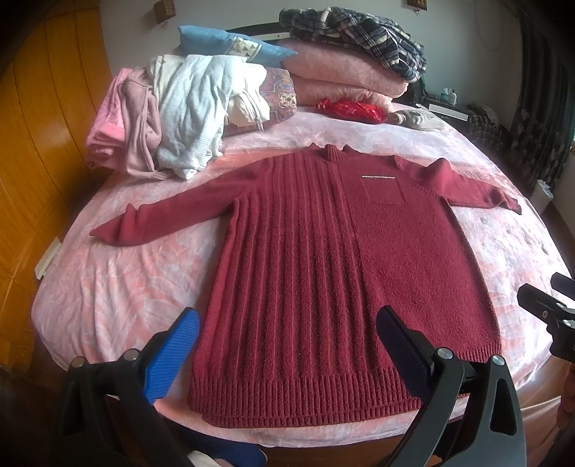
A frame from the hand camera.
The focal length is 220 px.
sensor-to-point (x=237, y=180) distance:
50 cm.
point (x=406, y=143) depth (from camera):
61 cm.
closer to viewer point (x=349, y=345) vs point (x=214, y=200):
Point (x=349, y=345).
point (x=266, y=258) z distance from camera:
35 cm.
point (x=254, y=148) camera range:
62 cm.
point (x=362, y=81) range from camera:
71 cm.
